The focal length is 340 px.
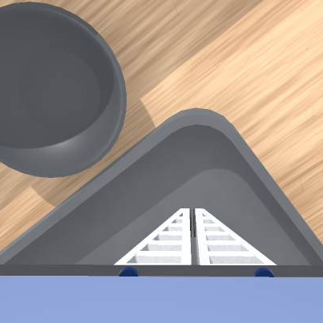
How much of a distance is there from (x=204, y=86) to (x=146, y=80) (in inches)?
1.84

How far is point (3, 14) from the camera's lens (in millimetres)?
235

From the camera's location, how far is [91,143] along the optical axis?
0.274 metres

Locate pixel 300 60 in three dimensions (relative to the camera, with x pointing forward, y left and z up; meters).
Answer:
(0.257, -0.109, 0.079)

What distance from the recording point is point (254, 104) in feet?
0.883

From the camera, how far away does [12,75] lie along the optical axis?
0.274 metres

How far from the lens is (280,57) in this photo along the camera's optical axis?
258 millimetres

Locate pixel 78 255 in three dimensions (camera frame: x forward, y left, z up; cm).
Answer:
(31.7, 7.5, -8.6)

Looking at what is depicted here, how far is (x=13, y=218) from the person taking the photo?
317mm

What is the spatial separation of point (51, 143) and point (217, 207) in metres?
0.149

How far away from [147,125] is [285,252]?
0.167 meters

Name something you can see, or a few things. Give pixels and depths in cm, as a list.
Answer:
- bowl [40, 89]: 27.9 cm

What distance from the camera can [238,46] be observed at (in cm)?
25.9

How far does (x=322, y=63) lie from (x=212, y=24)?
0.091 m

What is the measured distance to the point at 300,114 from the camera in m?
0.268
